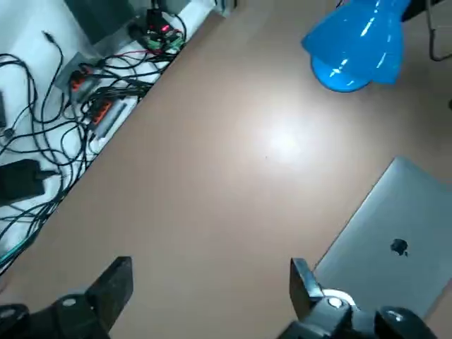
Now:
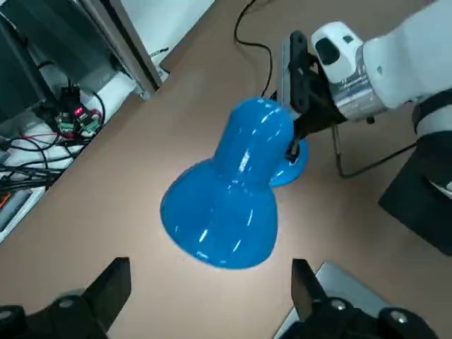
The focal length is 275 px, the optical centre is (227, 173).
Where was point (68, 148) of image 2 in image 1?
[156, 64]
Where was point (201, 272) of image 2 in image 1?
[282, 167]
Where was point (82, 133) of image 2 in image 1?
[167, 51]
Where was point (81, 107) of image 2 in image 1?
[167, 25]
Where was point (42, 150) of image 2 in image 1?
[133, 67]
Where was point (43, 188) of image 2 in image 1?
[135, 100]
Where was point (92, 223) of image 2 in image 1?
[182, 128]
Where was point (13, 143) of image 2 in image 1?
[106, 62]
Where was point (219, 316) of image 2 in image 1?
[299, 205]
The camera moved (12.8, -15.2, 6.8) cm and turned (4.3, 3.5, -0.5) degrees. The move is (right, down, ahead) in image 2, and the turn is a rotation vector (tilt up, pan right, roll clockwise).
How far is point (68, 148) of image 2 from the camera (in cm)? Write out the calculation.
In image 1: (156, 64)
Lens distortion: small
Corrected for the turn = (156, 64) rotated by (-4.3, -3.5, 0.5) degrees = (141, 85)
Parallax in x = 141 - 68 = 73 px
Pixels from centre = 141 - 227 = -86 px
Depth = (focal length · move right - pixels from centre · move ahead) / parallax = (275 · 12.8 - (-86) · 6.8) / 73 = (3520 - (-584.8)) / 73 = 4104.8 / 73 = 56.2 cm
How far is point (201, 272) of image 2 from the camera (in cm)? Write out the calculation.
In image 1: (282, 167)
Lens distortion: small
Corrected for the turn = (282, 167) rotated by (-4.3, -3.5, 0.5) degrees = (265, 188)
Parallax in y = 188 - 272 = -84 px
Pixels from centre = 188 - 173 = 15 px
Depth = (focal length · move down - pixels from centre · move ahead) / parallax = (275 · (-15.2) - 15 · 6.8) / (-84) = (-4180 - 102) / (-84) = -4282 / (-84) = 51.0 cm
